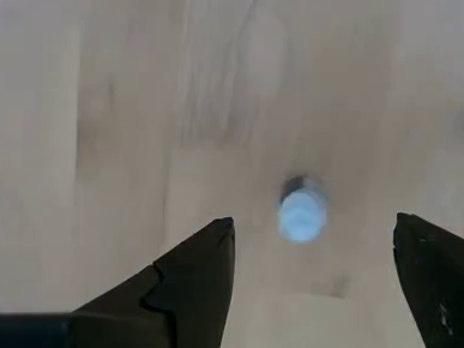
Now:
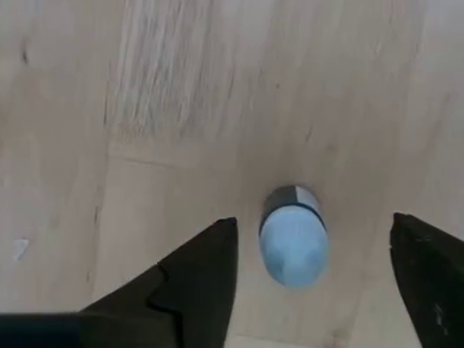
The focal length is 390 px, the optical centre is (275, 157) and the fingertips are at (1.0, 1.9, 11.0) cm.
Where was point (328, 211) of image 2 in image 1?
[328, 193]
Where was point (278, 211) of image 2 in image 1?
[292, 194]
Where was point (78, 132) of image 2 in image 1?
[150, 144]
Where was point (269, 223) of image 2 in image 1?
[284, 202]
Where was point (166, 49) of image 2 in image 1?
[209, 85]
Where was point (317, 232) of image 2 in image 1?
[320, 209]
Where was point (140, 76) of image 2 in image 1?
[192, 103]
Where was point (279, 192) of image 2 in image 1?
[292, 182]
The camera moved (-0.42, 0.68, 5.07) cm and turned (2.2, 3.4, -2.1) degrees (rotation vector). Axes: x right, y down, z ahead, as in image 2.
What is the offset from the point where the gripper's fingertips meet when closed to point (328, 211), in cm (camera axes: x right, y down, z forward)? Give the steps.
Same point in image 1: (328, 193)
Lens distortion: small
Without the rotation = (328, 193) rotated by (-2.2, -3.4, 2.1) degrees = (303, 209)
Shift in x = 303 - 328 = -25 px
Pixels from centre = 303 - 275 = 28 px
Depth = (focal length * move right - pixels from centre * move ahead) / shift = (390 * (-0.42) - 28 * 5.07) / (-25) = (-163.8 - 141.96) / (-25) = -305.76 / (-25) = 12.2 cm
Right of the camera = (x - centre x) * depth / focal length = (328 - 275) * 12.2 / 390 = 1.7 cm
Down from the camera = (y - centre y) * depth / focal length = (211 - 157) * 12.2 / 390 = 1.7 cm
Offset = (right, down, depth) - fingertips = (1.7, 1.7, 12.2) - (1.0, 1.9, 11.0) = (0.7, -0.2, 1.2) cm
Is that point where the fingertips would close? maybe
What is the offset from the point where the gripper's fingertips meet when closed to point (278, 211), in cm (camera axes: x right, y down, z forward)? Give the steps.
Same point in image 1: (292, 194)
Lens distortion: small
Without the rotation = (292, 194) rotated by (-2.2, -3.4, 2.1) degrees = (267, 209)
Shift in x = 267 - 278 = -11 px
Pixels from centre = 267 - 275 = -8 px
Depth = (focal length * move right - pixels from centre * move ahead) / shift = (390 * (-0.42) - (-8) * 5.07) / (-11) = (-163.8 - (-40.56)) / (-11) = -123.24 / (-11) = 11.2 cm
Right of the camera = (x - centre x) * depth / focal length = (278 - 275) * 11.2 / 390 = 0.1 cm
Down from the camera = (y - centre y) * depth / focal length = (211 - 157) * 11.2 / 390 = 1.6 cm
Offset = (right, down, depth) - fingertips = (0.1, 1.6, 11.2) - (1.0, 1.9, 11.0) = (-0.9, -0.3, 0.2) cm
Is that point where the fingertips would close? yes
